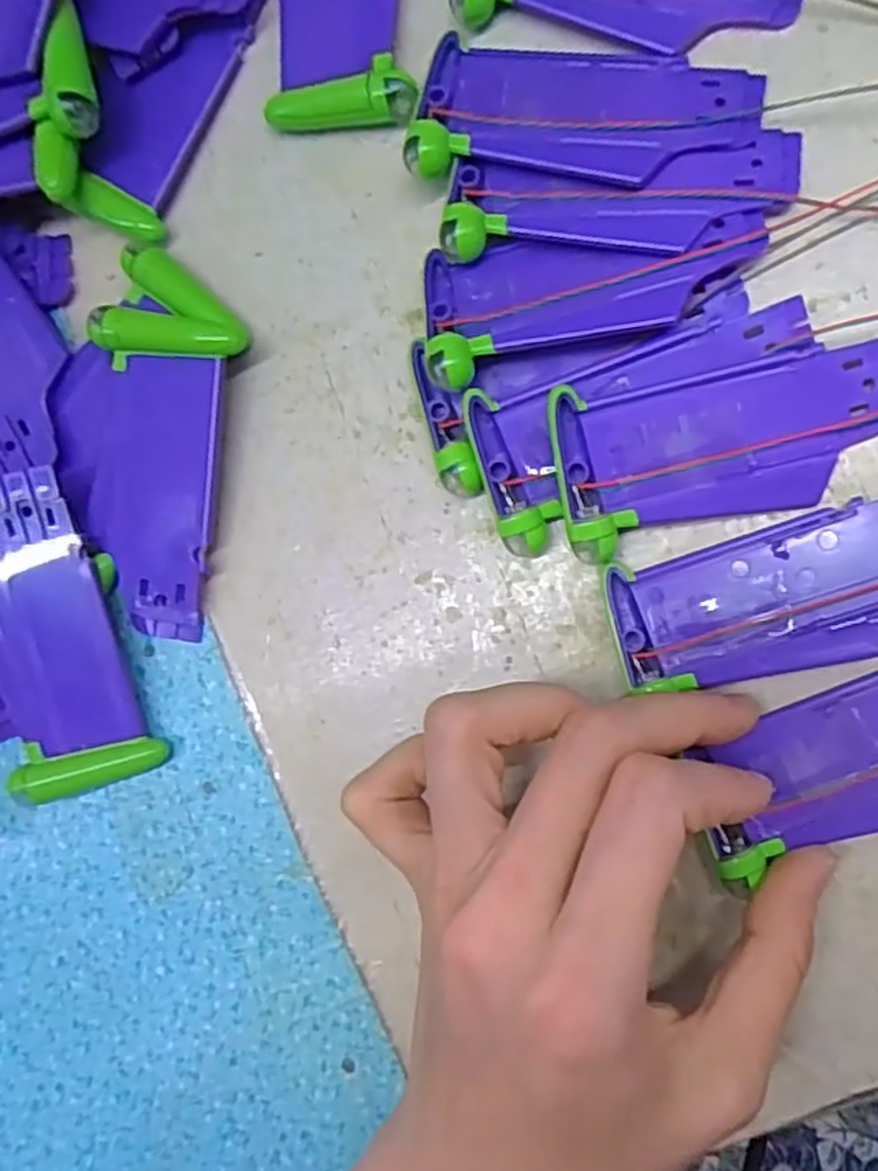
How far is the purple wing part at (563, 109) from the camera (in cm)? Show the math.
Opposite edges: (423, 89), (759, 128)
True size ~ 8.9 cm
Apparent size = sqrt((759 - 423)**2 + (128 - 89)**2) = 338 px
Focal length ~ 800 px
Distance from the camera = focal length * true size / apparent size = 800 * 8.9 / 338 = 21.1 cm
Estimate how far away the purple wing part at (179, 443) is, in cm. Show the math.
Opposite edges: (189, 268), (131, 616)
True size ~ 10.1 cm
Apparent size = sqrt((189 - 131)**2 + (616 - 268)**2) = 353 px
Distance from the camera = focal length * true size / apparent size = 800 * 10.1 / 353 = 22.9 cm
